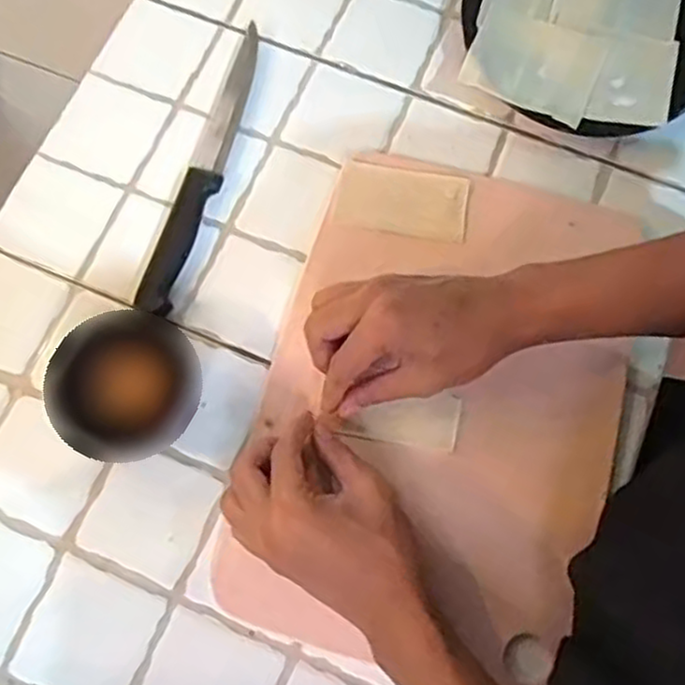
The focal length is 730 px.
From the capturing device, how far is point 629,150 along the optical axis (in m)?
0.567

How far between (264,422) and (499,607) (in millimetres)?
192

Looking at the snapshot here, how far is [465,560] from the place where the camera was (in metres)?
0.468

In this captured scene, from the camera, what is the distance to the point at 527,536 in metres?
0.464

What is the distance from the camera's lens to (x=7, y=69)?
1583mm

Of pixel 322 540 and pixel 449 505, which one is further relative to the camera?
pixel 449 505

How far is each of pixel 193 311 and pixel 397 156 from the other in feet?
0.644

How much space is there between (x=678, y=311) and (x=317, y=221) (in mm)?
260

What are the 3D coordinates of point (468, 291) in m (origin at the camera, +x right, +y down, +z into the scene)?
(0.076, -0.031, 0.442)

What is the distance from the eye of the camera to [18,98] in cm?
160.2

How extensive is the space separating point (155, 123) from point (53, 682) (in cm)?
40.3

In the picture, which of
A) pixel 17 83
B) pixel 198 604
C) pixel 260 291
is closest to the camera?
pixel 198 604

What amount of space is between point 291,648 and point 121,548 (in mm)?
128

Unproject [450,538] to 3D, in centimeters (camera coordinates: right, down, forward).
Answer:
(7.0, 12.6, 47.1)

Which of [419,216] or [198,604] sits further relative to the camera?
[419,216]

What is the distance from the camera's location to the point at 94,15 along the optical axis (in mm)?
1772

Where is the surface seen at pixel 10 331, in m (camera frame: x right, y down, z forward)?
(-0.237, -0.008, 0.523)

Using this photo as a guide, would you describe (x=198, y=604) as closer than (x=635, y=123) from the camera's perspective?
Yes

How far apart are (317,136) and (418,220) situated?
0.108 m

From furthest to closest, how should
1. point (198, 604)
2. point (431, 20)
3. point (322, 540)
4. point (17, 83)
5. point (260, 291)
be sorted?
point (17, 83), point (431, 20), point (260, 291), point (198, 604), point (322, 540)

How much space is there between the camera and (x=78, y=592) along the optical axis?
1.541ft

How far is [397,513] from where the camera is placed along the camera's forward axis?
1.455ft

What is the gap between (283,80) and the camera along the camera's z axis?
588 millimetres
